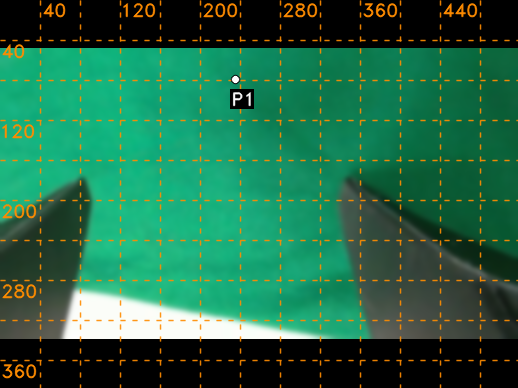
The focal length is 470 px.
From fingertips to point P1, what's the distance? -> 3.9 centimetres
